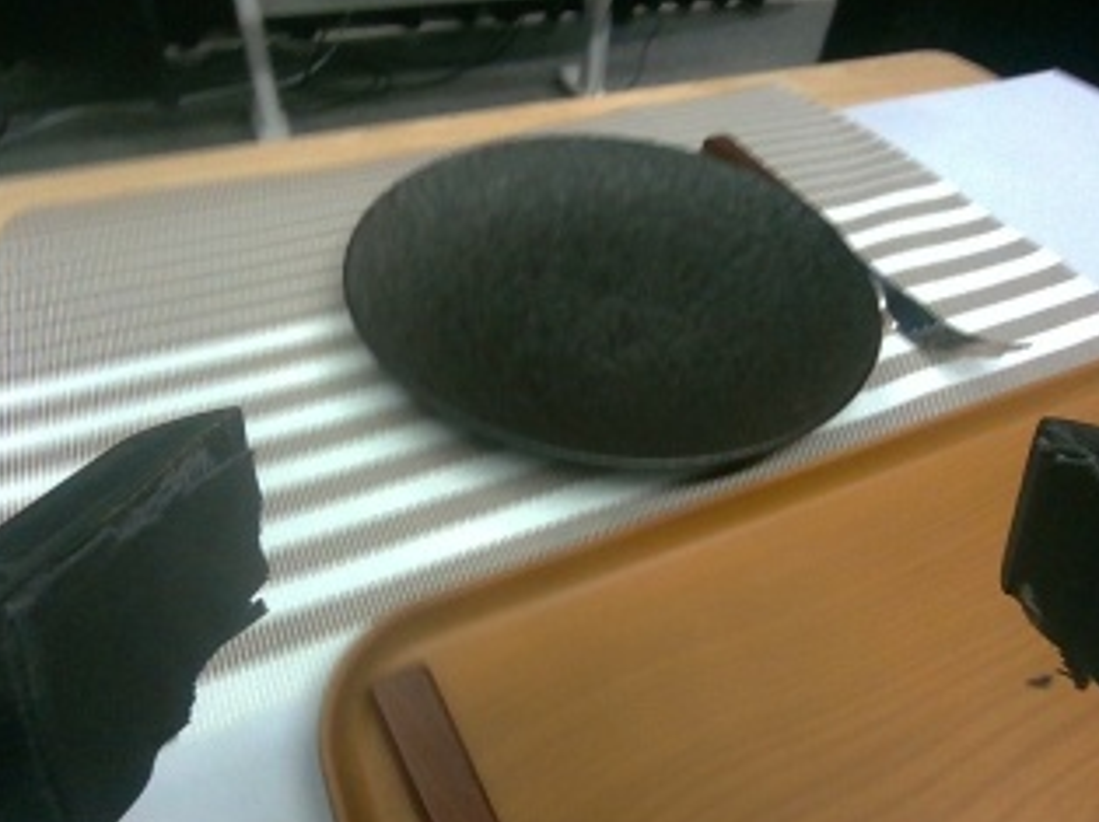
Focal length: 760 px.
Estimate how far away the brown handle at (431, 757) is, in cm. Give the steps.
Real size ~ 1.5 cm
Opposite edges: (407, 769), (464, 743)
Size in the image = sqrt((464 - 407)**2 + (769 - 743)**2) = 63 px
Distance from the camera = focal length * real size / size in the image = 760 * 1.5 / 63 = 18.1 cm
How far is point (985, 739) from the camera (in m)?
0.201
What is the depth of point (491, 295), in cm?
30.1
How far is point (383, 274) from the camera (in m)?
0.292
